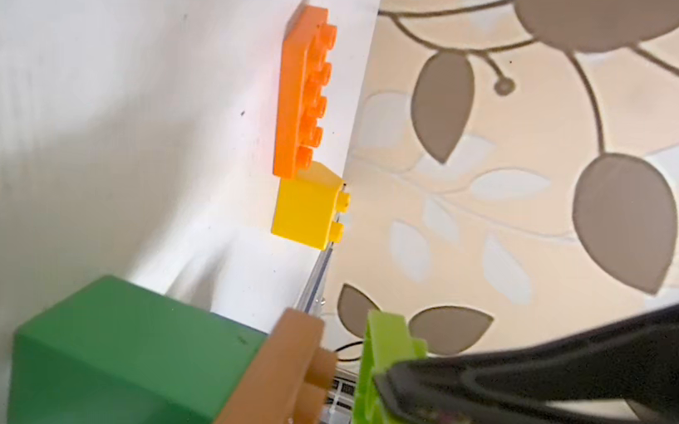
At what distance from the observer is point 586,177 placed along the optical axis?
620mm

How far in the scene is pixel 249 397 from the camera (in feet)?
0.294

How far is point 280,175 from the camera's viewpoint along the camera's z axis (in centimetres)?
25.4

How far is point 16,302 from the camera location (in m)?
0.083

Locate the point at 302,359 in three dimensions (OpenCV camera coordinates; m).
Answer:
(-0.008, 0.026, 0.105)

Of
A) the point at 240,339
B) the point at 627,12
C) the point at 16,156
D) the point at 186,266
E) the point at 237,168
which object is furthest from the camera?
the point at 627,12

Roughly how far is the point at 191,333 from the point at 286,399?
0.080ft

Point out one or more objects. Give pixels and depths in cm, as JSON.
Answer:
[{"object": "green brick", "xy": [113, 402], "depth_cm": 8.6}]

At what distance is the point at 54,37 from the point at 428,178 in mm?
587

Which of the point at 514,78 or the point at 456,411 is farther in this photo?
the point at 514,78

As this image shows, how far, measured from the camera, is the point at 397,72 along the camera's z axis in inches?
23.67

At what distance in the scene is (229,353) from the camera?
104 millimetres

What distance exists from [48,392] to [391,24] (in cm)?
54.2

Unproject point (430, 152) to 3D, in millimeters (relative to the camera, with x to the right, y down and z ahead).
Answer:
(86, -59, 634)

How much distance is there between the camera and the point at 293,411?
0.098 meters

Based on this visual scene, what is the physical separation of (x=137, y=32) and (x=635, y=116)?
0.568 metres

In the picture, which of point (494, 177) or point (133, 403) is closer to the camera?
point (133, 403)

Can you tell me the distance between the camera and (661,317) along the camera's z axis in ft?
0.492
